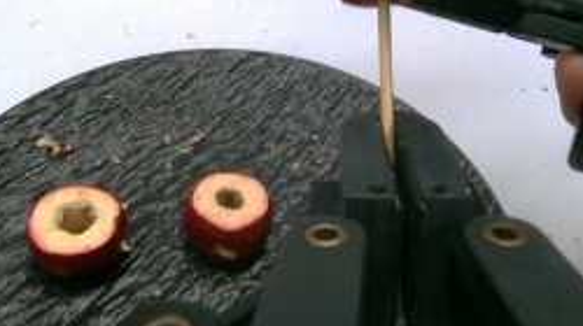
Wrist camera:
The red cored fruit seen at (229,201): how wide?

2.9 cm

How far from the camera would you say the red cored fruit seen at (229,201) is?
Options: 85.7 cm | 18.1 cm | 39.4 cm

18.1 cm

